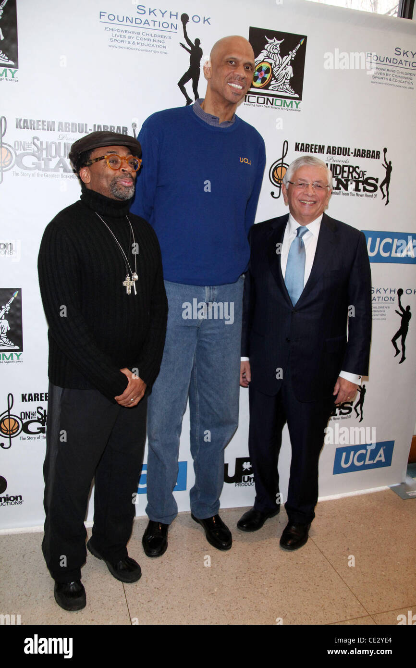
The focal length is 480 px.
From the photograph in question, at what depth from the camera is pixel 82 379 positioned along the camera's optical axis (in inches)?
72.6

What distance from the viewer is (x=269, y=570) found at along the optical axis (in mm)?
2328

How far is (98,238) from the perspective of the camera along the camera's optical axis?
1.80 m

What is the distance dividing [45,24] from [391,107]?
185 cm

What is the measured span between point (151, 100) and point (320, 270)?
3.78ft

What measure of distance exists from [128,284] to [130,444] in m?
0.70

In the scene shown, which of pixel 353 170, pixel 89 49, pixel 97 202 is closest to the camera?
pixel 97 202

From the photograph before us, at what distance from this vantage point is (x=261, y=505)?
2.65 metres

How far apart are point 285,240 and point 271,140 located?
583 mm

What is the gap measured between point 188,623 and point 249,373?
3.79 feet

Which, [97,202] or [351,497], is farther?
[351,497]

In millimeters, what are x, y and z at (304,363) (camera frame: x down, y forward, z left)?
(140, 2305, -466)

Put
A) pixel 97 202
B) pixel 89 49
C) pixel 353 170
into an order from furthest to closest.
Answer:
pixel 353 170 → pixel 89 49 → pixel 97 202

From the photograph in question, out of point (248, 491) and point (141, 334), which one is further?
point (248, 491)

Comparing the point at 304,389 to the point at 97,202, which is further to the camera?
the point at 304,389

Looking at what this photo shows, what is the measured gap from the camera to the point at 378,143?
8.91 feet

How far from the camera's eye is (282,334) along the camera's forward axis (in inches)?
90.7

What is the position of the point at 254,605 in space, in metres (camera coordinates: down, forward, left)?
(1.19, 2.09, -0.20)

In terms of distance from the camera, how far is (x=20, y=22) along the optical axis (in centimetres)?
207

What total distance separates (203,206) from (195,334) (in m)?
0.58

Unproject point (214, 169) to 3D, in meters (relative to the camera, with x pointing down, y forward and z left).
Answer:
(-0.72, 2.10, -0.03)

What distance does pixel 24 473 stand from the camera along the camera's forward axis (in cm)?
249

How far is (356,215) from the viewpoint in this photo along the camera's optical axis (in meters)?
2.76
